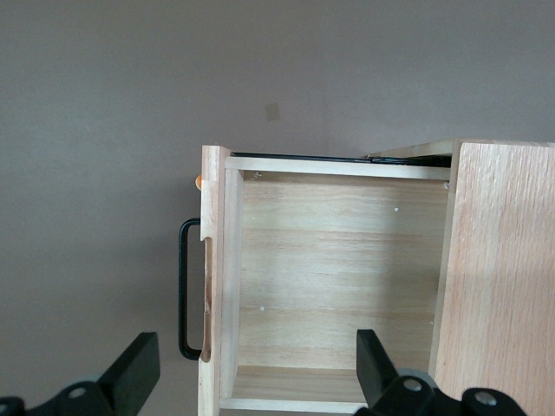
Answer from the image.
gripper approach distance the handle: 20 cm.
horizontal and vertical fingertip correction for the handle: Left by 9 cm / down by 15 cm.
